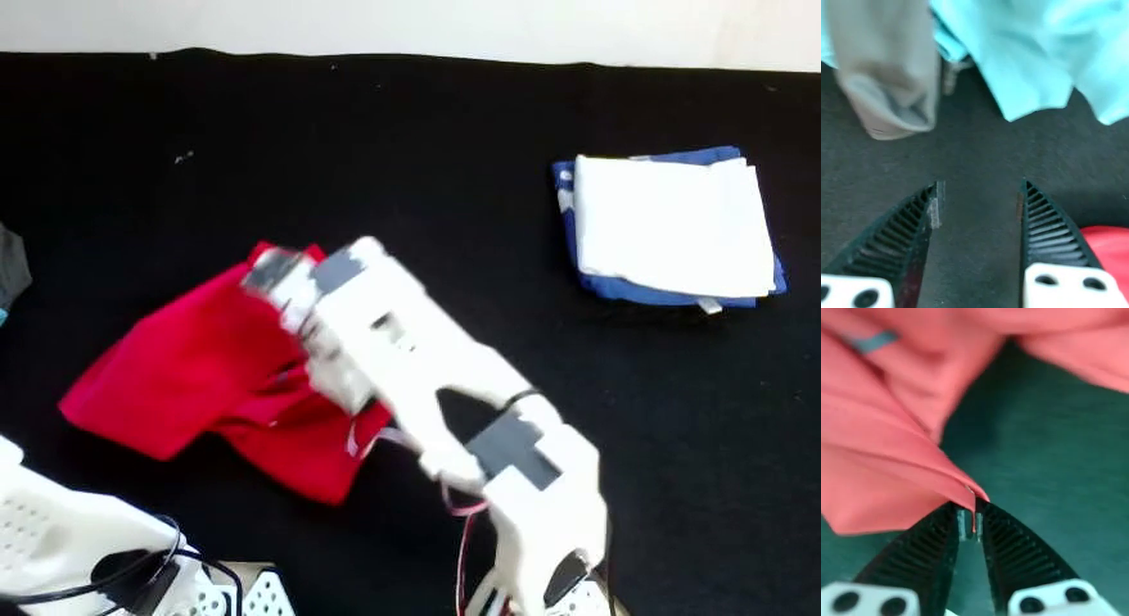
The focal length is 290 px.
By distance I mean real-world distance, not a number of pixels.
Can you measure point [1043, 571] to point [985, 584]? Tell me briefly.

Around 13.6 centimeters.

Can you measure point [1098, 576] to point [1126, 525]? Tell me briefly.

Around 4.9 centimeters.

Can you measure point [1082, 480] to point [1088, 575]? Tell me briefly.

Around 8.1 centimeters.

